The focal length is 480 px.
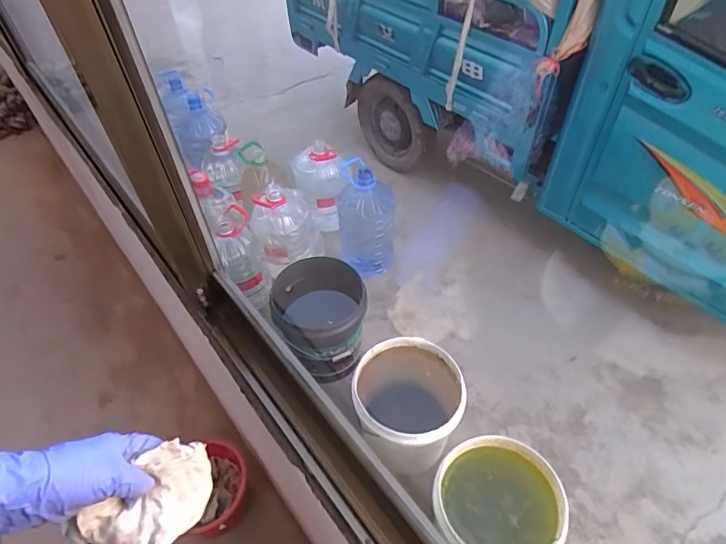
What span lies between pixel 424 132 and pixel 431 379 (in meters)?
1.175

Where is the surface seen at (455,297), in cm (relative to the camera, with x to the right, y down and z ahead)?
(40.1, 11.0, 207.8)

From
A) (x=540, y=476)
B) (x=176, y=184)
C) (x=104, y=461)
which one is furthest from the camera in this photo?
(x=540, y=476)

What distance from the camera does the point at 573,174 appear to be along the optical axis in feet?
5.465

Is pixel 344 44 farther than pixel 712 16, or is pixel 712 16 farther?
pixel 344 44

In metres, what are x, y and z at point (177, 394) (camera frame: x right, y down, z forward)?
(-0.611, 0.402, 1.575)

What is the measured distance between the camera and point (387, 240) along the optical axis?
184.7 centimetres

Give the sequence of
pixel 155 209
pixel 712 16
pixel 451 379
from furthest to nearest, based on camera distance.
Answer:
pixel 712 16, pixel 451 379, pixel 155 209

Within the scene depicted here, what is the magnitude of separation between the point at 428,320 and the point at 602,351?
666mm

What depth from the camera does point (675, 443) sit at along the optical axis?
60.32 inches

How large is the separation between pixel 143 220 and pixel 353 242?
4.345ft

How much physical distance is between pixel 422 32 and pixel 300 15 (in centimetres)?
88.8

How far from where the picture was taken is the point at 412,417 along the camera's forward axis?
1276 millimetres

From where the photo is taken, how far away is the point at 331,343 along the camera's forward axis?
1.532 meters

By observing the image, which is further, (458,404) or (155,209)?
(458,404)

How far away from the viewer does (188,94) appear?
2.162m

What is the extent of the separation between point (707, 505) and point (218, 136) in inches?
84.51

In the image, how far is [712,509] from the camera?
139.8 centimetres

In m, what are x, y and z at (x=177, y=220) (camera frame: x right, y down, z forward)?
(-0.235, -0.066, 0.606)

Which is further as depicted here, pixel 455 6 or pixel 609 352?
pixel 609 352

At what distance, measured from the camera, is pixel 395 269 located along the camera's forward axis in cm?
218.7

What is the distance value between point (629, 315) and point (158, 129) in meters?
1.864

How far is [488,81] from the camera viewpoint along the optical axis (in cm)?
167.2
